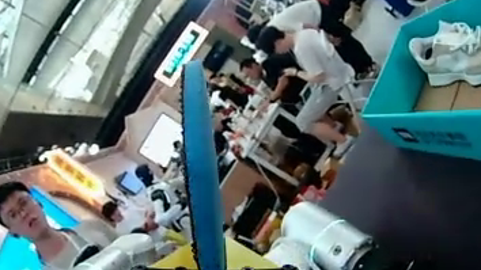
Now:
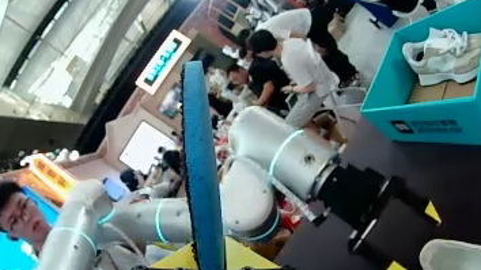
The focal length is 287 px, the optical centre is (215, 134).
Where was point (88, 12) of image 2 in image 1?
[106, 6]
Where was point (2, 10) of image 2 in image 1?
[18, 7]
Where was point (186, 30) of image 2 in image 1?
[204, 22]
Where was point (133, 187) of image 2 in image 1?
[148, 182]
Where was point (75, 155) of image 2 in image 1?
[95, 149]
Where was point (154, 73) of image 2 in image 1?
[172, 66]
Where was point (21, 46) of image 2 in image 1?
[39, 42]
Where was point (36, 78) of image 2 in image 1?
[55, 72]
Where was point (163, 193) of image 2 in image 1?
[179, 188]
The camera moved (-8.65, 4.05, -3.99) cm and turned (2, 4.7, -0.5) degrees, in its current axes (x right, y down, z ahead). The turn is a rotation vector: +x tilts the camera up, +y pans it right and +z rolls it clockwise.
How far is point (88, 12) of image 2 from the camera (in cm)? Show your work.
Match in image 1: (106, 6)
Lens distortion: too large to triangulate
Depth ≈ 565.1 cm
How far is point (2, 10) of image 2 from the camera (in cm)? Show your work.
Match in image 1: (18, 7)
Lens distortion: too large to triangulate
Depth ≈ 364.5 cm
